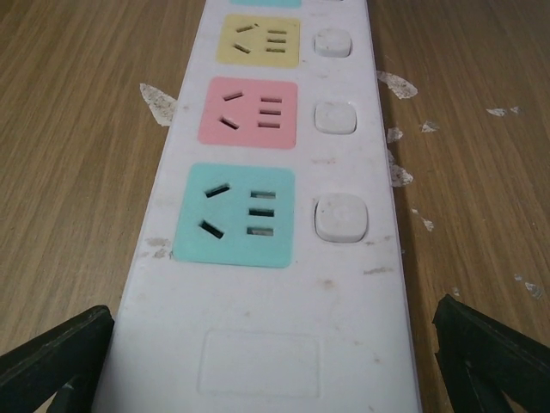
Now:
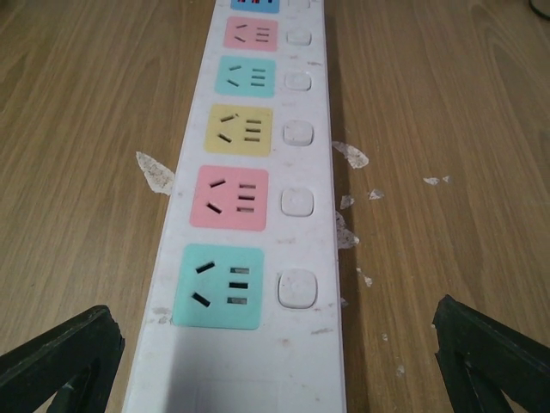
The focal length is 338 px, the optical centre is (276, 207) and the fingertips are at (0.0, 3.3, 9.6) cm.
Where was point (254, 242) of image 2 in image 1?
[281, 161]
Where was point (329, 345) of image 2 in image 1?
[389, 289]
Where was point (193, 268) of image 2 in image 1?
[202, 192]
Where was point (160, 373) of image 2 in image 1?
[154, 321]
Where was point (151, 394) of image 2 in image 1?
[141, 347]
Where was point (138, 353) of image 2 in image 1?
[126, 294]
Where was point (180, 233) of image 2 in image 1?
[185, 151]
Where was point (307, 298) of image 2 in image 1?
[355, 228]
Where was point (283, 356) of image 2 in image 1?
[325, 302]
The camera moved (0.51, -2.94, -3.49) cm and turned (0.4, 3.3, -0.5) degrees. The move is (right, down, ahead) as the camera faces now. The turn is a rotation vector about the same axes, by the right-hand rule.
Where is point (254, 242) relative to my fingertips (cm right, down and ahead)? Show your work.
Match in image 1: (281, 161)
Lens distortion: small
With the camera's turn undone = (281, 161) rotated by (-0.4, -3.3, 0.5) degrees = (262, 163)
Shift in y = 163 - 242 = -79 px
Pixels from centre = 163 - 207 = -44 px
Depth = (focal length × move down - pixels from centre × move ahead) / shift = (338 × (-2.94) - (-44) × (-3.49)) / (-79) = (-993.72 - 153.56) / (-79) = -1147.28 / (-79) = 14.5 cm
Right of the camera = (x - centre x) × depth / focal length = (254 - 276) × 14.5 / 338 = -0.9 cm
Down from the camera = (y - centre y) × depth / focal length = (242 - 207) × 14.5 / 338 = 1.5 cm
Offset = (right, down, depth) - fingertips = (-0.9, 1.5, 14.5) - (0.0, 3.3, 9.6) = (-0.9, -1.8, 4.9) cm
Between the fingers? no
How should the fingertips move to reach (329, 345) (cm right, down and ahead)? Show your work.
Match in image 1: (389, 289)
Lens distortion: small
With the camera's turn undone = (389, 289) rotated by (-0.4, -3.3, 0.5) degrees = (367, 291)
Shift in y = 291 - 345 = -54 px
Pixels from centre = 291 - 207 = 84 px
Depth = (focal length × move down - pixels from centre × move ahead) / shift = (338 × (-2.94) - 84 × (-3.49)) / (-54) = (-993.72 - (-293.16)) / (-54) = -700.56 / (-54) = 13.0 cm
Right of the camera = (x - centre x) × depth / focal length = (329 - 276) × 13.0 / 338 = 2.0 cm
Down from the camera = (y - centre y) × depth / focal length = (345 - 207) × 13.0 / 338 = 5.3 cm
Offset = (right, down, depth) - fingertips = (2.0, 5.3, 13.0) - (0.0, 3.3, 9.6) = (2.0, 2.0, 3.4) cm
Between the fingers? no
